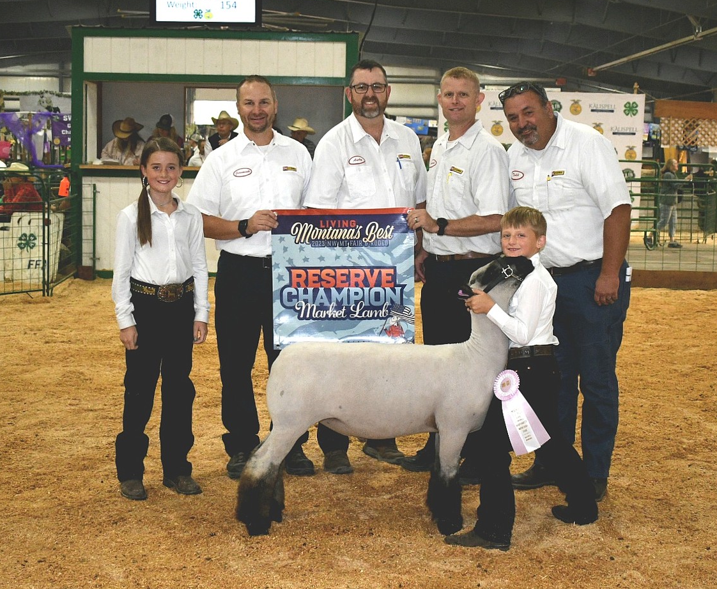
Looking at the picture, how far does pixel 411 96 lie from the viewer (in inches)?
1317

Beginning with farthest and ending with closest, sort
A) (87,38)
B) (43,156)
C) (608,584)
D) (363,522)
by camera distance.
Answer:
(43,156), (87,38), (363,522), (608,584)

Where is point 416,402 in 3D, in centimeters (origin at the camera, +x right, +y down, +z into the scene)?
(26, 48, 360)

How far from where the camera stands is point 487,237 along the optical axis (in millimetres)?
4383

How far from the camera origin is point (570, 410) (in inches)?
174

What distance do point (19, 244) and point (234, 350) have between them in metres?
7.22

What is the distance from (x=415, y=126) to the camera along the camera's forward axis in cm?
2967

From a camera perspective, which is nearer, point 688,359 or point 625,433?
point 625,433

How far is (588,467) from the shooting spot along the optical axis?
4180 millimetres

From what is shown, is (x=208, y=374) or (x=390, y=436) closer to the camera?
(x=390, y=436)

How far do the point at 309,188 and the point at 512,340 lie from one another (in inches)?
58.3

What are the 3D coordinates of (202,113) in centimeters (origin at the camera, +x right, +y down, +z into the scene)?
(-280, -325, 1440)

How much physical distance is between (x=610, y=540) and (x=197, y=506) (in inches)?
78.8

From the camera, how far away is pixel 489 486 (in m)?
3.62

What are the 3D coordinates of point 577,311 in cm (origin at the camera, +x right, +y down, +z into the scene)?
(112, 9, 410)

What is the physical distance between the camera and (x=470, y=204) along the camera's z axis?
14.3 feet

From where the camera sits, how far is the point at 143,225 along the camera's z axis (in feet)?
13.0

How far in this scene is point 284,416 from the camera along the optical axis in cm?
359

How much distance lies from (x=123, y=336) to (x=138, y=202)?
2.21ft

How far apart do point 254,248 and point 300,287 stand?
0.53m

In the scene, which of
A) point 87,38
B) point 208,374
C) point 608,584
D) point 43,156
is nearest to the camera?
point 608,584

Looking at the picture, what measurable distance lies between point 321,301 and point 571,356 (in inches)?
55.8

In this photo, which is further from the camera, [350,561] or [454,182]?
[454,182]
